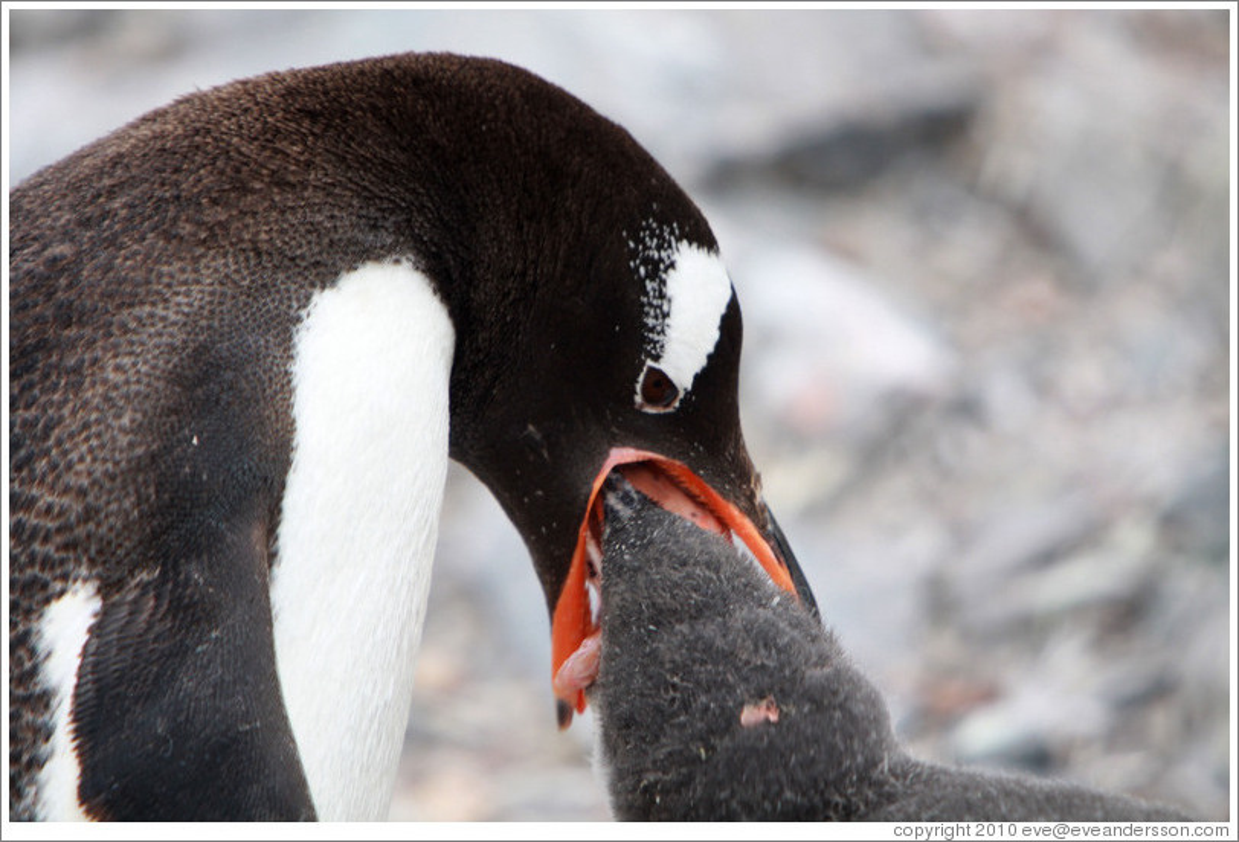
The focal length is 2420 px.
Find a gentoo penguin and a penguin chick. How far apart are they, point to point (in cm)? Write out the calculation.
Gentoo penguin: at (333, 415), depth ≈ 83.2 cm
Penguin chick: at (765, 703), depth ≈ 81.1 cm
Gap across the image ≈ 17.6 cm
Depth gap = 83.2 − 81.1 = 2.1 cm
Distance = √(gap across the image² + depth gap²) = √(17.6² + 2.1²) = 17.7 cm
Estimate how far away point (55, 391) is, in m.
0.81
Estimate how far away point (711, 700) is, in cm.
81.2
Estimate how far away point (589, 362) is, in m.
0.96
